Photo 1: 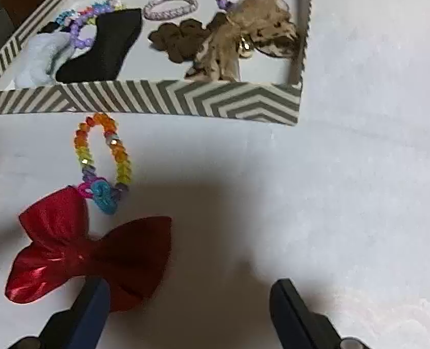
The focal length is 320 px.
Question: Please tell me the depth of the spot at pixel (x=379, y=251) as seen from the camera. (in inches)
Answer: 6.2

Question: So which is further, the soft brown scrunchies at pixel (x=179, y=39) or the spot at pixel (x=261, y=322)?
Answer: soft brown scrunchies at pixel (x=179, y=39)

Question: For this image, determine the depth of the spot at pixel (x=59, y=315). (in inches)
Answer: 3.2

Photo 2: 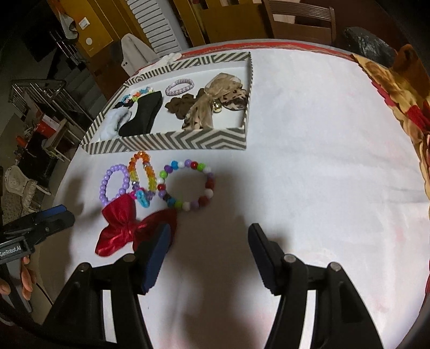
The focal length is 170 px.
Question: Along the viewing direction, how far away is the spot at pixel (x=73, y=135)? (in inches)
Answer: 76.7

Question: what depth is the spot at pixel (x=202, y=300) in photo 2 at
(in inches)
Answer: 5.0

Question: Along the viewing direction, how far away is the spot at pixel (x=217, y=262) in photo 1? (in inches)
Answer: 6.6

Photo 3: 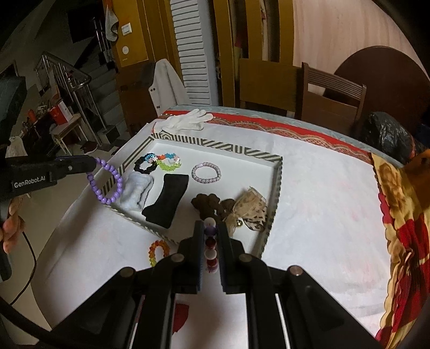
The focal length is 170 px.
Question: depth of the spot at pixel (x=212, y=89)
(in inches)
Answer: 39.8

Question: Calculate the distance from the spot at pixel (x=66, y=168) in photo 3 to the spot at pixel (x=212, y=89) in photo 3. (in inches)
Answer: 43.5

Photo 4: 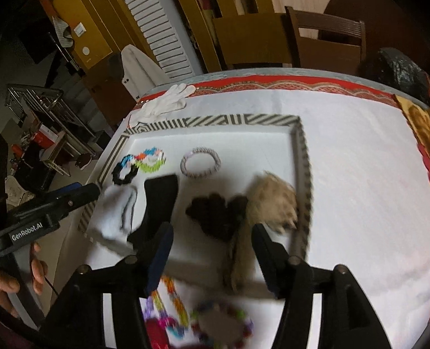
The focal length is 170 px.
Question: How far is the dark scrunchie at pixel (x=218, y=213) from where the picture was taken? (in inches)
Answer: 7.3

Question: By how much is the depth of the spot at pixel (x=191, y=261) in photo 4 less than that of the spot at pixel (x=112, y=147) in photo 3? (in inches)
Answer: 66.3

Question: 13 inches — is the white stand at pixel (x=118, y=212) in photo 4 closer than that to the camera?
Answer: Yes.

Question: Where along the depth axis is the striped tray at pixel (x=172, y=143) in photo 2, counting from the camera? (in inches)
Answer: 7.8

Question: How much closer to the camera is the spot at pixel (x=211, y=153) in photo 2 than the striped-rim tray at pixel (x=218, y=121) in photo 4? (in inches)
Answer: 2.5

